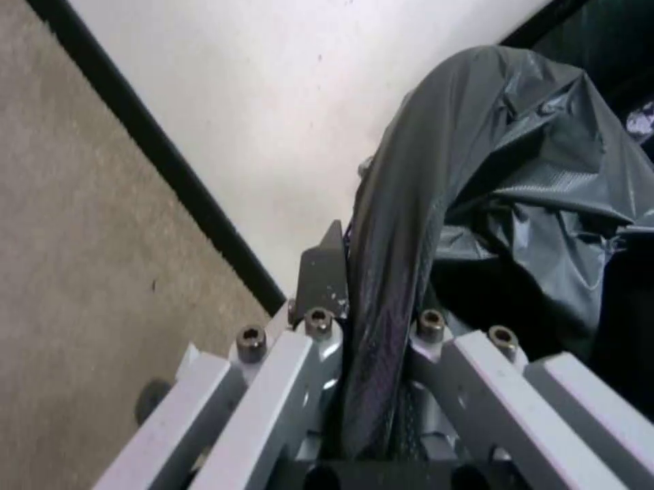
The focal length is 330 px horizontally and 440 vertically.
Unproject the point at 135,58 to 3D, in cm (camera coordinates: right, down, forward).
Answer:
(-29.8, -22.4, 51.8)

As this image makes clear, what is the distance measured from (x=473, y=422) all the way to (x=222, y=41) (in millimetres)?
514

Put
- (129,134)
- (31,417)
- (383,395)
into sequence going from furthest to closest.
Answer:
(129,134)
(31,417)
(383,395)

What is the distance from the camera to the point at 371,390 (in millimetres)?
96

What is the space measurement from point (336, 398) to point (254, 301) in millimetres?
600

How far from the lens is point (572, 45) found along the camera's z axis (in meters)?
0.366

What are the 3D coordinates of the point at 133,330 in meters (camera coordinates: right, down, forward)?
(-0.270, 0.087, 0.466)

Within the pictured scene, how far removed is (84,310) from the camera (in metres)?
0.426

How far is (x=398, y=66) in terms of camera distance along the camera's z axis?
0.456 metres

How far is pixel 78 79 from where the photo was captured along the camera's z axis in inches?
20.68

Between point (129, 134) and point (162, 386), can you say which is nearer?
point (162, 386)

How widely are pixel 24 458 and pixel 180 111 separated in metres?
0.396

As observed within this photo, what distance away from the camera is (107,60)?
1.723 ft

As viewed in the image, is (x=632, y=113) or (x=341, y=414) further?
(x=632, y=113)

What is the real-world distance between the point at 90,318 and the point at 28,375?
0.259ft

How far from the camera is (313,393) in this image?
0.088 meters

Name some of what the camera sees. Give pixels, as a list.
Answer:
- trash bag (389, 285)

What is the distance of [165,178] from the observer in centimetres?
59.4
